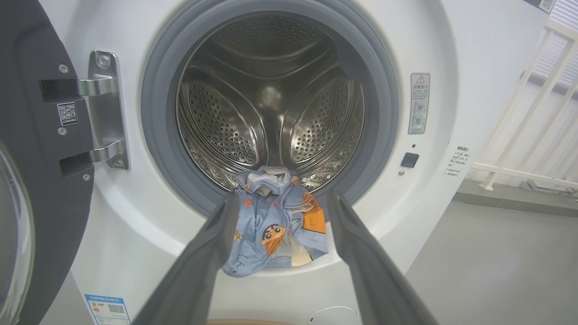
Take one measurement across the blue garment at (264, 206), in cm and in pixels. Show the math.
Actual size ≈ 16.6 cm
Edge pixels: (257, 170), (278, 266)
Apparent size = √((278 − 257)² + (266 − 170)²) = 98 px
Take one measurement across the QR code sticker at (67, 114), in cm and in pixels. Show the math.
Actual size ≈ 1.9 cm
Edge pixels: (65, 103), (70, 124)
Apparent size = √((70 − 65)² + (124 − 103)²) = 22 px
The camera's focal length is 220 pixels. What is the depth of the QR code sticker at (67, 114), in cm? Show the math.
Depth = focal length × actual size / apparent size = 220 × 1.9 / 22 = 19.0 cm
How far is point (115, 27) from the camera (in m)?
0.21
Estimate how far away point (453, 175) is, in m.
0.32
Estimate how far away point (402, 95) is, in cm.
27.8
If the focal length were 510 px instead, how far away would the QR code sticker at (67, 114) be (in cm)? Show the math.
Depth = focal length × actual size / apparent size = 510 × 1.9 / 22 = 44.0 cm
